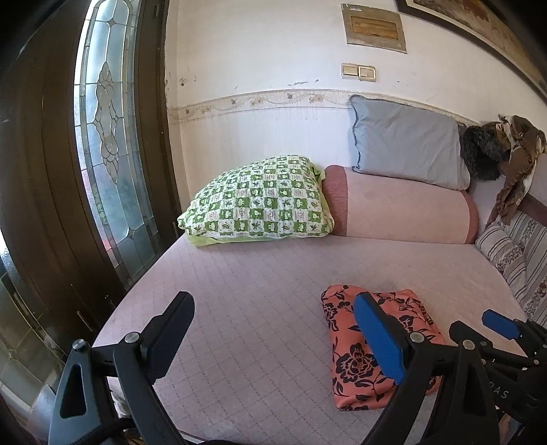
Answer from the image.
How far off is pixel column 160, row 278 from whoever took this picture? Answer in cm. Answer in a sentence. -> Looking through the camera, pixel column 160, row 278 is about 55.5 cm away.
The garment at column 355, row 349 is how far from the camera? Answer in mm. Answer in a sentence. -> From where the picture was taken, the garment at column 355, row 349 is about 291 mm away.
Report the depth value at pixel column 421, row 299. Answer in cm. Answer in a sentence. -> In camera coordinates, pixel column 421, row 299 has a depth of 44.5 cm.
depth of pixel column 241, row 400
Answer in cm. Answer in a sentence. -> Seen from the camera, pixel column 241, row 400 lies at a depth of 26.8 cm.
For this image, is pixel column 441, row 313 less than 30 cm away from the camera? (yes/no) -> no
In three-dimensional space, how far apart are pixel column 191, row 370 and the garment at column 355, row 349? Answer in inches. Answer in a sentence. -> As the crow flies, pixel column 191, row 370 to the garment at column 355, row 349 is 11.7 in.
